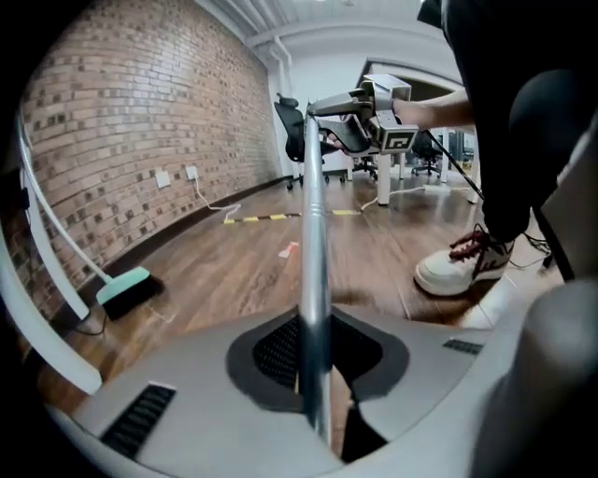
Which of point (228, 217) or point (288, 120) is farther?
point (288, 120)

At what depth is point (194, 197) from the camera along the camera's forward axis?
0.891 metres

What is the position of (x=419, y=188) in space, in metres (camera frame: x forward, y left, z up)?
(0.951, -0.975, 0.430)

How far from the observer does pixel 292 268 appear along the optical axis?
14.69 inches

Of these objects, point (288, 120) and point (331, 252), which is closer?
point (331, 252)

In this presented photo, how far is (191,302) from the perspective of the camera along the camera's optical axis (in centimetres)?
28.0

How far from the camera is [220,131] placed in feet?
3.381

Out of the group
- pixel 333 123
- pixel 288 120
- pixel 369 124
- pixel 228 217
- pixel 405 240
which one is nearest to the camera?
pixel 369 124

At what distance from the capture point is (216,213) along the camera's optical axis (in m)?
1.089

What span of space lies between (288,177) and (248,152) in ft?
3.937

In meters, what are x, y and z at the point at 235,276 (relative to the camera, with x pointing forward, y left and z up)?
(0.364, 0.189, -0.106)

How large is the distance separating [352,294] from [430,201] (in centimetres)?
86.6

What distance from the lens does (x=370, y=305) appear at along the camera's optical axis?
0.242m

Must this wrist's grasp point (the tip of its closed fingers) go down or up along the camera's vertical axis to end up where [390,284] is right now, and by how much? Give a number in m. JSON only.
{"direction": "down", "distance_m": 0.047}

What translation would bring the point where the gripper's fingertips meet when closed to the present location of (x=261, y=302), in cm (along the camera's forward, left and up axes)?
(17.2, 9.9, -8.6)

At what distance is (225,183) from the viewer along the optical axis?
3.935ft

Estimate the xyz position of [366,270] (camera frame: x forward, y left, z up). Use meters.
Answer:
(0.323, -0.155, -0.077)

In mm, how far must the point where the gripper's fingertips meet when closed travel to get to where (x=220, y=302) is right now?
282

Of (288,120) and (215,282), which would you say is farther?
(288,120)

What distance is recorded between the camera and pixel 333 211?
2.312ft

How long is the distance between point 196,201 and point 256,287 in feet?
3.296

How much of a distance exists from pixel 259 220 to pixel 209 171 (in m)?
0.773

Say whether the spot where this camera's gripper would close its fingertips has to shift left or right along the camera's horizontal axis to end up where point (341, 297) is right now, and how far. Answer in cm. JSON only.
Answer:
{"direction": "right", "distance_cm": 7.0}

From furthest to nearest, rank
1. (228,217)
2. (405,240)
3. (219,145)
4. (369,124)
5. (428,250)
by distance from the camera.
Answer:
1. (219,145)
2. (228,217)
3. (405,240)
4. (428,250)
5. (369,124)

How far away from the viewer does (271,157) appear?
2.067 metres

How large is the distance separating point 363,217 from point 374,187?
28.45 inches

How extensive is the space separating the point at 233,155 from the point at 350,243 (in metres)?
1.496
